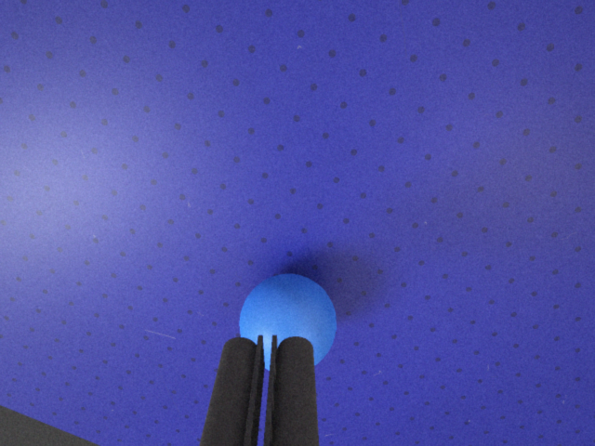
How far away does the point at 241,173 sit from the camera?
16.0 cm

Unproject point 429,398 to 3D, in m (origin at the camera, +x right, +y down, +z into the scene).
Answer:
(0.073, 0.098, 0.203)

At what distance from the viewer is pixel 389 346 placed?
0.626 feet

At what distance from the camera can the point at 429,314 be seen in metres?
0.183

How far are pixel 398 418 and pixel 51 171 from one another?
0.221 metres

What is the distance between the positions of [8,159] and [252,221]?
11.1cm

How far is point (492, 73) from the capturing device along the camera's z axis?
0.141 m

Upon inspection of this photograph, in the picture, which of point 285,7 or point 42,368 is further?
point 42,368

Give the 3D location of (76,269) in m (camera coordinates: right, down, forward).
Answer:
(-0.110, 0.023, 0.182)

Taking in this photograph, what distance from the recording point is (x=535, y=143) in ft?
0.491

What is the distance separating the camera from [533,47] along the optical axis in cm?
13.7

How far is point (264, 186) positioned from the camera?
162 mm

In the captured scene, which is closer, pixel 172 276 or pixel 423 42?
pixel 423 42

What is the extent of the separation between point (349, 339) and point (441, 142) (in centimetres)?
10.7

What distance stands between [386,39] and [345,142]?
0.135 ft

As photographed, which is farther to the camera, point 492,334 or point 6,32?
point 492,334

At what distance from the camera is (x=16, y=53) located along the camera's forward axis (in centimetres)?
14.6
